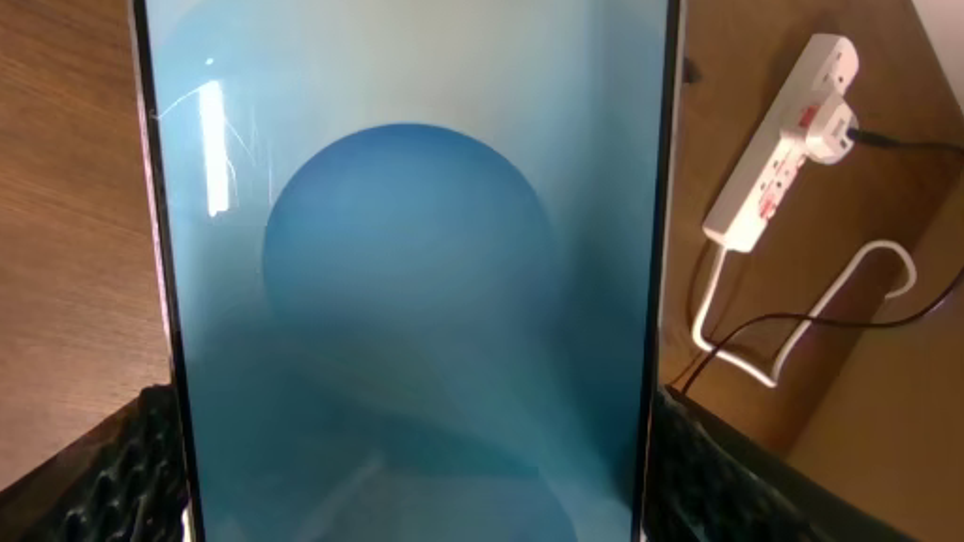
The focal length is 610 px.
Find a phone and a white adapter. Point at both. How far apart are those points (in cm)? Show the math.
Phone: at (407, 63), depth ≈ 7.9 cm
White adapter: at (808, 119), depth ≈ 50.3 cm
Difference across the image ≈ 32.9 cm
Depth difference = 50.3 - 7.9 = 42.4 cm
Total distance = sqrt(difference across the image^2 + depth difference^2) = sqrt(32.9^2 + 42.4^2) = 53.7 cm
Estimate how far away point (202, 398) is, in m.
0.09
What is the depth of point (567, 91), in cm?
7.9
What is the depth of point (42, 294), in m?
0.30
